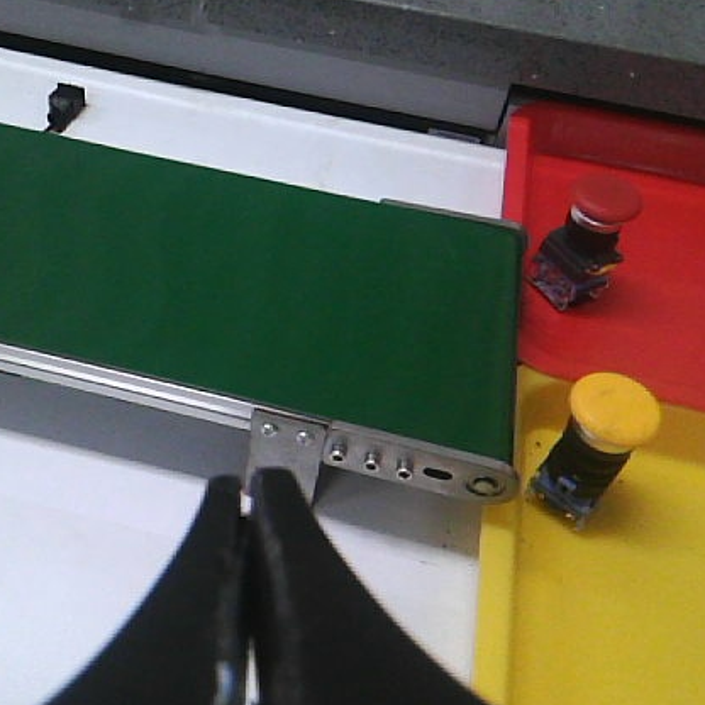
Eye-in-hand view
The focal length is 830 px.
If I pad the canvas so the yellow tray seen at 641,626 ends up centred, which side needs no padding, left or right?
Left.

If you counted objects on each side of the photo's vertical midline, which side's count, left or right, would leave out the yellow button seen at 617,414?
Left.

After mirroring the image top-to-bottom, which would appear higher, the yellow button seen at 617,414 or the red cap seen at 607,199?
The yellow button.

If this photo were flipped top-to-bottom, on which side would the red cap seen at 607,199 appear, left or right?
Right.

